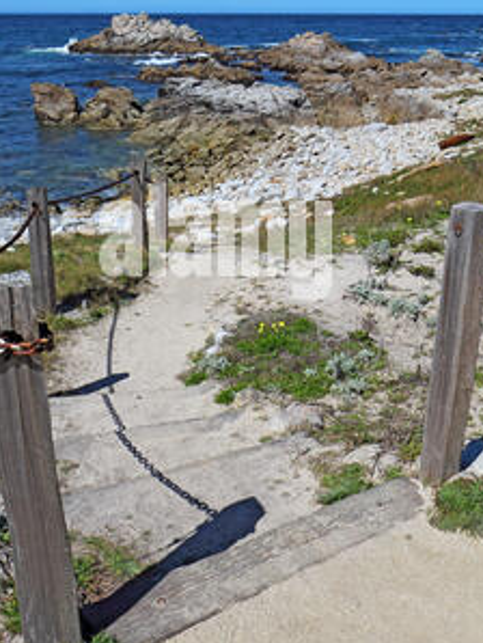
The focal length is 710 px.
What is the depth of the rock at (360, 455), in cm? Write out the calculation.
Edges: (345, 455), (380, 453)
Real size ≈ 26.8 cm
Apparent size = √((380 - 345)² + (455 - 453)²) = 35 px
Distance from the camera = focal length × real size / apparent size = 710 × 26.8 / 35 = 543.7 cm
